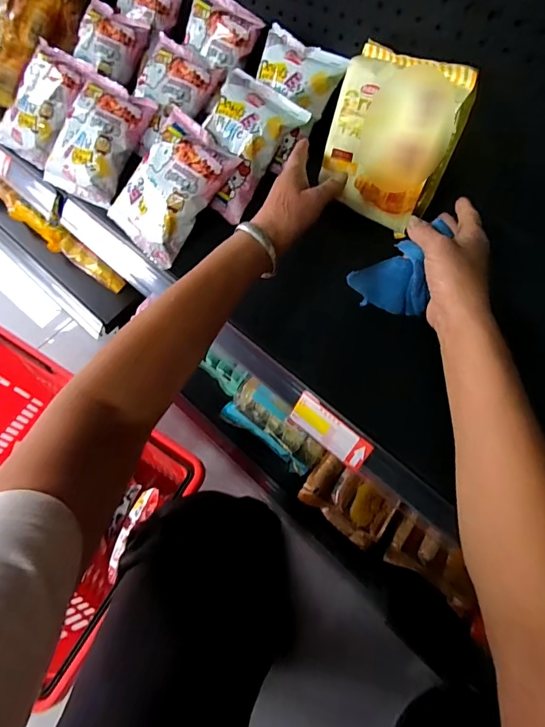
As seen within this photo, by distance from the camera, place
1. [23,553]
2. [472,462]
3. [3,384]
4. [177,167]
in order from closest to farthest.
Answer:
[23,553] → [472,462] → [177,167] → [3,384]

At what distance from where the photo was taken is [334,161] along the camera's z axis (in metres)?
0.537

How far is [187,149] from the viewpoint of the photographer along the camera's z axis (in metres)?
0.511

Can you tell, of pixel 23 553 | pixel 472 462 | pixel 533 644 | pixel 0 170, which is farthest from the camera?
pixel 0 170

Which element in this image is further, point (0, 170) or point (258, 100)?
point (0, 170)

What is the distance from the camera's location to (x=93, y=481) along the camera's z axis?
304 mm

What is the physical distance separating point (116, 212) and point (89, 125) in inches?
4.87

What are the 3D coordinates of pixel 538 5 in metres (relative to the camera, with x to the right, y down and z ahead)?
(0.237, -0.319, 0.358)

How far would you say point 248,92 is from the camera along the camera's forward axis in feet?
1.750

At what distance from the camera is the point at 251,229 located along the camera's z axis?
0.422 meters

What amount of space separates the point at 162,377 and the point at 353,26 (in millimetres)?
476

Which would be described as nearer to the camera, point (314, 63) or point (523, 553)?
point (523, 553)

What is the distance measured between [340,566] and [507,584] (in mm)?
524

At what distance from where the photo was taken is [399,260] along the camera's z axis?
1.426ft

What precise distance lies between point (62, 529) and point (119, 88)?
0.597 metres

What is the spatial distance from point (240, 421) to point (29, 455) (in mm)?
495

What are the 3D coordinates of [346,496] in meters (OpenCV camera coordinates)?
(0.116, 0.207, 0.704)

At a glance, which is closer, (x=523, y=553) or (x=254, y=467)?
(x=523, y=553)

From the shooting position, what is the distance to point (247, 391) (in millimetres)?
783

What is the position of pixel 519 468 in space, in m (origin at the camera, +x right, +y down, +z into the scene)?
(0.172, 0.071, 0.310)

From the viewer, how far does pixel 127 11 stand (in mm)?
634

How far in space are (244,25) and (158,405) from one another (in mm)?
543

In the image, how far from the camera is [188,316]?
376 mm
